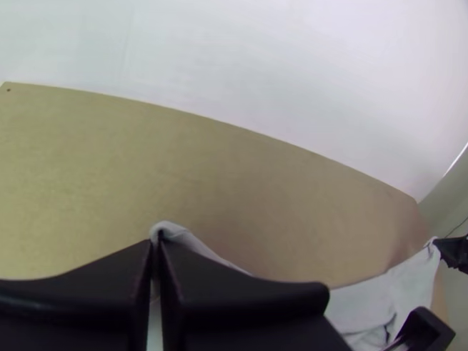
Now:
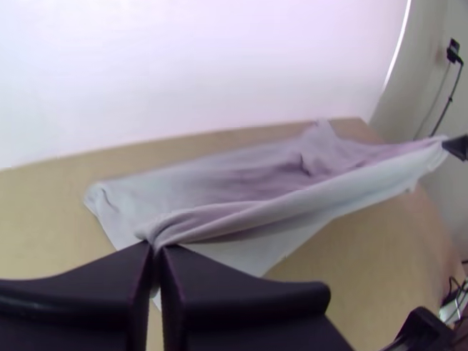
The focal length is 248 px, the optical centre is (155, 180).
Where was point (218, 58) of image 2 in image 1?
[343, 78]
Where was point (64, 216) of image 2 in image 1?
[127, 171]
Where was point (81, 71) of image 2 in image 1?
[215, 14]
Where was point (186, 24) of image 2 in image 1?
[332, 27]
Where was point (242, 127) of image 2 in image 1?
[330, 159]
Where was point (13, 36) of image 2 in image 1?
out of view
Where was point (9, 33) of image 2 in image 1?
out of view
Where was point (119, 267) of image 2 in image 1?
on the gripper
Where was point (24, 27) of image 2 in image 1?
out of view
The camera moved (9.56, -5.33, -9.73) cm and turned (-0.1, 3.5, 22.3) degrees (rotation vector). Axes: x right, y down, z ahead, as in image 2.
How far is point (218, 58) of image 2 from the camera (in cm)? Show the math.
Same point in image 1: (343, 78)
Lens distortion: too large to triangulate
Estimated depth ≈ 42.8 cm
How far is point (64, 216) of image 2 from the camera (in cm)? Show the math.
Same point in image 1: (127, 171)
Lens distortion: too large to triangulate
Estimated depth ≈ 37.5 cm
